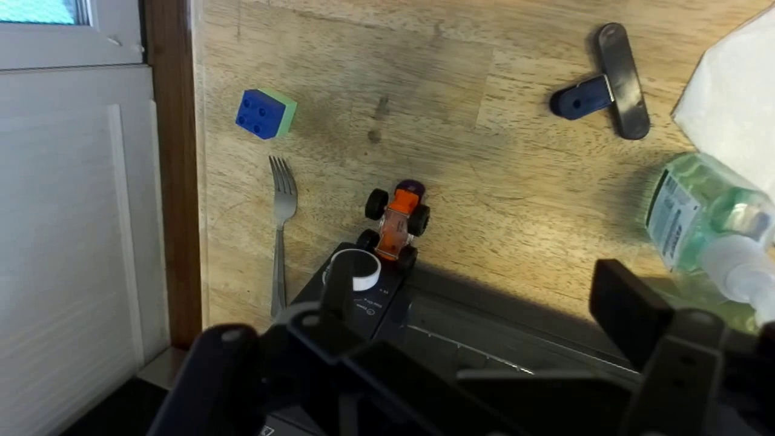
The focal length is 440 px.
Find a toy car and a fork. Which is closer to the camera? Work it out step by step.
Toy car: at (402, 215), depth ≈ 39.6 cm
Fork: at (286, 192), depth ≈ 45.1 cm
Depths: 39.6 < 45.1
Answer: toy car
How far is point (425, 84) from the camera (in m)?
0.37
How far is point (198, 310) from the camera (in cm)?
194.8
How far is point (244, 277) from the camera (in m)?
0.52
